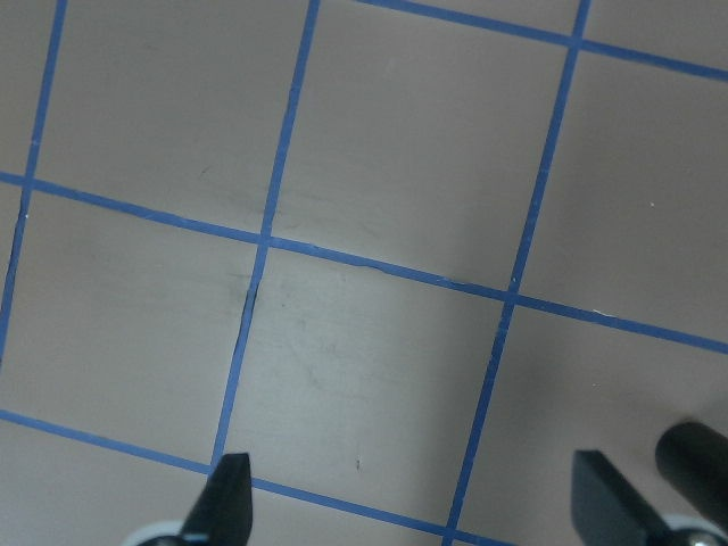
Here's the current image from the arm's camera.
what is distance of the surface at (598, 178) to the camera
The surface at (598, 178) lies at roughly 48.1 cm from the camera.
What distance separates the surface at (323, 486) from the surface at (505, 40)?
Measured point to point, the surface at (323, 486) and the surface at (505, 40) are 45.6 cm apart.
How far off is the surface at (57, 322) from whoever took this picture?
The distance from the camera to the surface at (57, 322) comes out to 52.3 cm.
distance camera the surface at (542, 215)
Looking through the camera, the surface at (542, 215) is about 48.7 cm away.
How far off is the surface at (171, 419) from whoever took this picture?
The z-distance from the camera to the surface at (171, 419) is 52.3 cm.
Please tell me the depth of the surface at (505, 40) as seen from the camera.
The surface at (505, 40) appears at a camera distance of 47.8 cm.
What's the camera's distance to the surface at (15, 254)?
The image puts the surface at (15, 254) at a depth of 52.1 cm.
